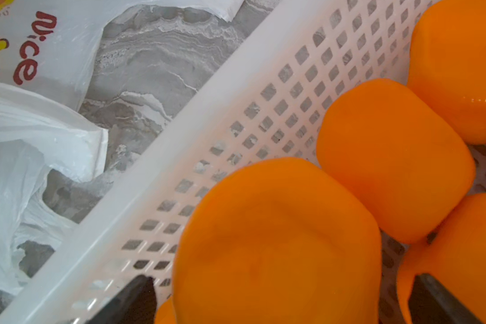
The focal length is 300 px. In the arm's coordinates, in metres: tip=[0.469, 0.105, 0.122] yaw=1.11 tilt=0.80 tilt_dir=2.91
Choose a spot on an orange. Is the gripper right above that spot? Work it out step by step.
Orange: pixel (277, 238)
Going straight down, the gripper lands at: (287, 292)
Gap right in the image ≈ -0.002 m
Gap up in the image ≈ 0.016 m
Image right, in the arm's axes = (cos(yaw), sin(yaw)) = (cos(1.11), sin(1.11)) = (0.445, 0.896)
Image up, in the arm's axes = (-sin(yaw), cos(yaw)) = (-0.896, 0.445)
Move = gap right × image right + gap up × image up = -0.002 × (0.445, 0.896) + 0.016 × (-0.896, 0.445) = (-0.015, 0.005) m
Goal = tip + move = (0.469, 0.105) + (-0.015, 0.005) = (0.454, 0.110) m
Distance to move = √((-0.015)² + 0.005²) = 0.016 m
Lined up (within 0.02 m)? 0.016 < 0.02, so yes
